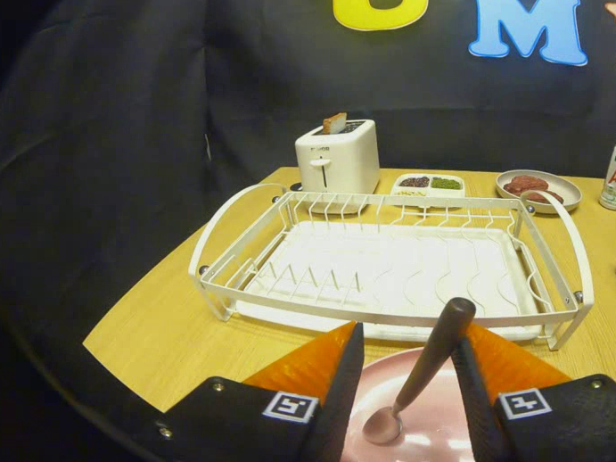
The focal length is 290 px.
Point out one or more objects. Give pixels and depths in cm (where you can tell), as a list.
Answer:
- dish rack (392, 260): 40.6 cm
- pink plate (428, 457)

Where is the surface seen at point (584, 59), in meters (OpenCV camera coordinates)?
(0.707, -0.562, 0.387)

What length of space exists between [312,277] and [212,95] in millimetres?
884

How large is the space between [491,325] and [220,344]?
293 mm

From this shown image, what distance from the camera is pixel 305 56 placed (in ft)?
2.412

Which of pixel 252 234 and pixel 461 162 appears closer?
pixel 252 234

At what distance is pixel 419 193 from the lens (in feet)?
1.897

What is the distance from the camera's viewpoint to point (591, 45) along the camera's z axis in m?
0.346

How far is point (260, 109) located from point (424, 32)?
567 mm

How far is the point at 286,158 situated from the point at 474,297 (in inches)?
30.77

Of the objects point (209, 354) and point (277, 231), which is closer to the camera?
point (209, 354)

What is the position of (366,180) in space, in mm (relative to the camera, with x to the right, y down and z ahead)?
(115, -115, 564)

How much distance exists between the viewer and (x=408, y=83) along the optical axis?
2.207 ft

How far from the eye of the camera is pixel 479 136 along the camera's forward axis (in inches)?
26.29

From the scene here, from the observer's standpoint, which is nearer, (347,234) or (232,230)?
(347,234)

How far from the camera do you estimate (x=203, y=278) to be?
339 mm

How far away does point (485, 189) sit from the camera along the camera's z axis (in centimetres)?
57.3

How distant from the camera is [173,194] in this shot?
0.894 m
